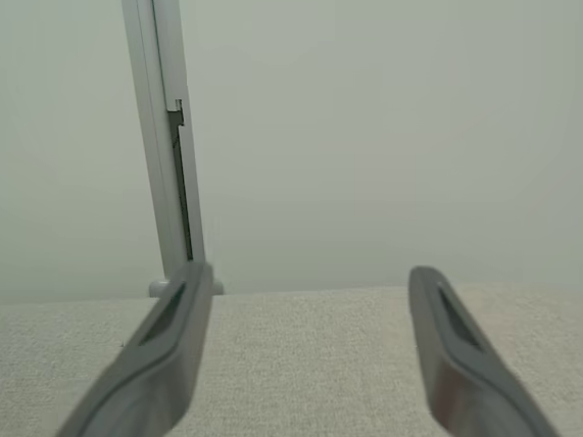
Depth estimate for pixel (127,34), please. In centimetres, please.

Estimated at 63.1 cm.

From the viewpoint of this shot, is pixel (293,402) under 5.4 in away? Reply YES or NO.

NO

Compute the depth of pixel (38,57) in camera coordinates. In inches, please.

Roughly 25.2 in from the viewpoint.

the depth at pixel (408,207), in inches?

I'd estimate 27.6 in.

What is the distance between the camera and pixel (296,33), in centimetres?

I'd estimate 62.7 cm.

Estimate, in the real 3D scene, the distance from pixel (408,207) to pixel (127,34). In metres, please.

approx 0.426 m

